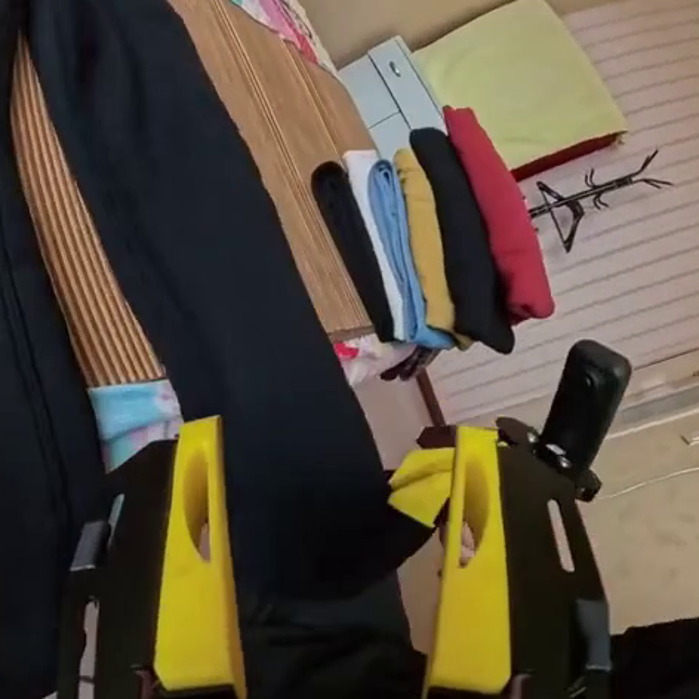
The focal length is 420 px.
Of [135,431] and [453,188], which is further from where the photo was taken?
[453,188]

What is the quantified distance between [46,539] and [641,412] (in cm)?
219.2

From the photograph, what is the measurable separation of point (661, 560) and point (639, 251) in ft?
6.20

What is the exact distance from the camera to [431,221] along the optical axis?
25.50 inches

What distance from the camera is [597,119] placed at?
171.0 cm

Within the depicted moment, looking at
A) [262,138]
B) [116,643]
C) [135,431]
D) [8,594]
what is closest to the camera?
[116,643]

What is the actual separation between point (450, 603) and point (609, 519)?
46.50 inches

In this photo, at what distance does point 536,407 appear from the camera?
2288 mm

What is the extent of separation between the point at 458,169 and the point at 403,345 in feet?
1.02

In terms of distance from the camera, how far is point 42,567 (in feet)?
0.49

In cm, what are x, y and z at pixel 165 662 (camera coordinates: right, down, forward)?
(-3.2, 5.1, 5.3)

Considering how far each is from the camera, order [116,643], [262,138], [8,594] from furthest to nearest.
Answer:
1. [262,138]
2. [8,594]
3. [116,643]

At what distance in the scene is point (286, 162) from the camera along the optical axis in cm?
61.0

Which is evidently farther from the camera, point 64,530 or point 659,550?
point 659,550

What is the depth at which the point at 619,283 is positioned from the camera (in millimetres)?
2056

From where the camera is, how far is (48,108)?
0.24 meters

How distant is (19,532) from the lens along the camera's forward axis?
14.3 centimetres

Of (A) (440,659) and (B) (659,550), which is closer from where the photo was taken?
(A) (440,659)

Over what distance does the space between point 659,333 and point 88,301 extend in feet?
8.56

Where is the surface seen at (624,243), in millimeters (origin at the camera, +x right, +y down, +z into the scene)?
(1498, -643, 2019)

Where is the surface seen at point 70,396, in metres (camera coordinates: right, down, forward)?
(-0.139, 0.018, 0.180)

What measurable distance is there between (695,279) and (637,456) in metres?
1.44

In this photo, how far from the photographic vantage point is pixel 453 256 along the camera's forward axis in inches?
24.99
